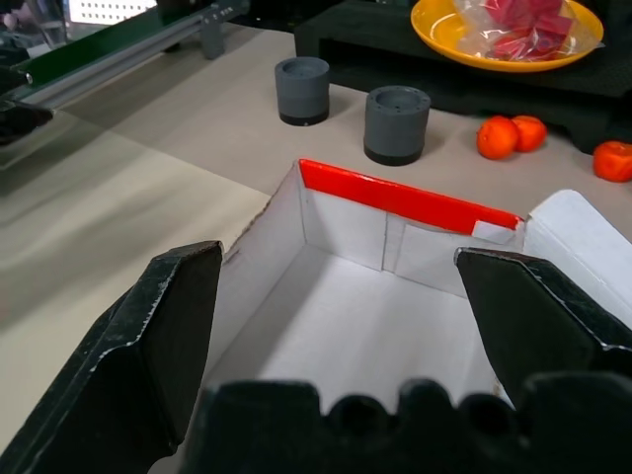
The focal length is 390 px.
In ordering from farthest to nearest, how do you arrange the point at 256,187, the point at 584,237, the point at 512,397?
the point at 256,187, the point at 584,237, the point at 512,397

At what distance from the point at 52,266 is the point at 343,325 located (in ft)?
0.787

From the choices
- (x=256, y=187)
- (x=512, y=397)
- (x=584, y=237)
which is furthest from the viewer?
(x=256, y=187)

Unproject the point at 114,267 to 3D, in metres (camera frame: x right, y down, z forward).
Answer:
(-0.159, 0.026, 0.312)

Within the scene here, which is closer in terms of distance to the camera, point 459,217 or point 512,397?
point 512,397

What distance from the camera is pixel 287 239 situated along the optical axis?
0.967 feet

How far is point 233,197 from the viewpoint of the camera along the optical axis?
37.3 centimetres

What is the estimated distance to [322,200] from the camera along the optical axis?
0.929 ft

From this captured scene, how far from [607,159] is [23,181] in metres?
0.586

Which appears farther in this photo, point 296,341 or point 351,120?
point 351,120

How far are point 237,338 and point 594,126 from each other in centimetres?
39.9

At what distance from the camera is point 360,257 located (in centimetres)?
30.2

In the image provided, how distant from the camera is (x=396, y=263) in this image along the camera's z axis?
29.1cm

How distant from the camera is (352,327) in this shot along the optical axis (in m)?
0.266

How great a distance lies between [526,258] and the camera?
81 mm

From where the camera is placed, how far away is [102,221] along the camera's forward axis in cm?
35.4

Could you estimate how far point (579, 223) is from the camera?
0.209 m

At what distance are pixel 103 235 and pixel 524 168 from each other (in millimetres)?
408

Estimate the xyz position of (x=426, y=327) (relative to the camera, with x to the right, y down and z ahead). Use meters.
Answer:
(0.078, 0.063, 0.269)

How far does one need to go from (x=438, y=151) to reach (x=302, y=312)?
25.2 centimetres

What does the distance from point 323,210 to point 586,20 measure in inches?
14.30

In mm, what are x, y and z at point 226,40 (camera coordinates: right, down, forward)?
(-152, -342, 685)

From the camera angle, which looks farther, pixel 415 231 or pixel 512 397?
pixel 415 231
